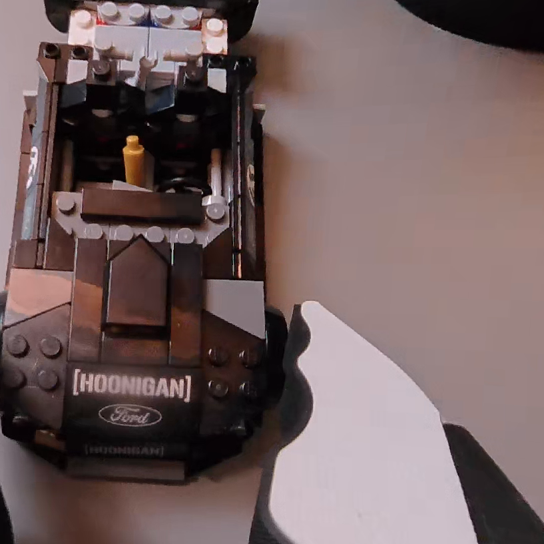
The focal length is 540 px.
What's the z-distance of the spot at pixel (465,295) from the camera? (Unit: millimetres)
188 mm
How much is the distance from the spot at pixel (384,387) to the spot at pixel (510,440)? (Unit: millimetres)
90 mm
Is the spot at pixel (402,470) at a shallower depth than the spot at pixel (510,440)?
Yes
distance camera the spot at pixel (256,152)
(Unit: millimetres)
178 mm
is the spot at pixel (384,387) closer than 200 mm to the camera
Yes
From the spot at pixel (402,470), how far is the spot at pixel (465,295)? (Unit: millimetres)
113 mm
